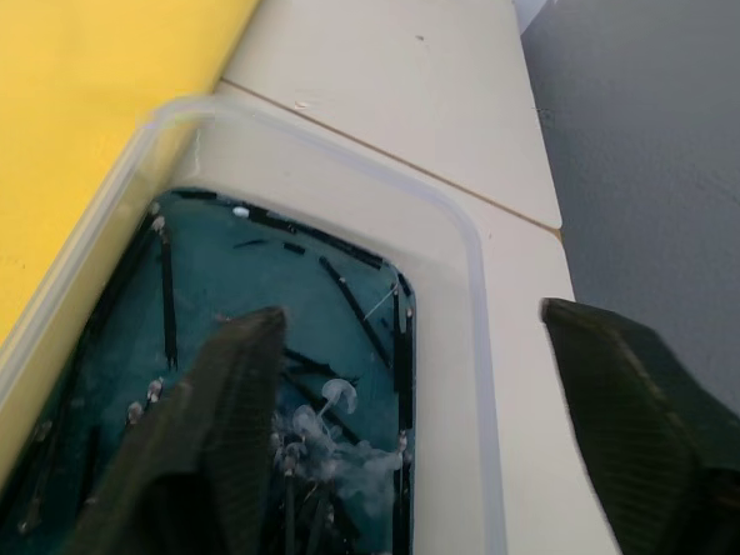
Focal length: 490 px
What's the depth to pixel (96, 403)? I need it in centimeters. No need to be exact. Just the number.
18
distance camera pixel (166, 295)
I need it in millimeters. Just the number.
211
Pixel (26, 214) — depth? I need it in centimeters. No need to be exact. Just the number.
20
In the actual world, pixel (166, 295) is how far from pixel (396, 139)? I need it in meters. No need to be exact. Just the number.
0.23
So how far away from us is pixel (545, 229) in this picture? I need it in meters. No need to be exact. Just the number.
0.39
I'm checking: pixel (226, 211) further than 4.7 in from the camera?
Yep
